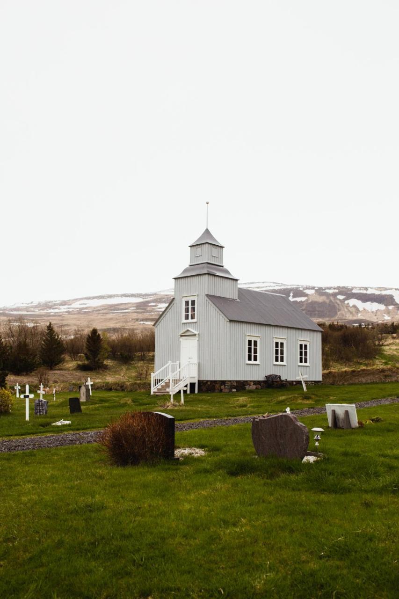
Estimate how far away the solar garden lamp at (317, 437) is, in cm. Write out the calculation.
Edges: (314, 427), (318, 447)
Real size ≈ 36.2 cm
Size in pixels = √((318 − 314)² + (447 − 427)²) = 20 px
Focal length ≈ 550 px
Depth = focal length × real size ÷ size in pixels = 550 × 36.2 ÷ 20 = 995.5 cm
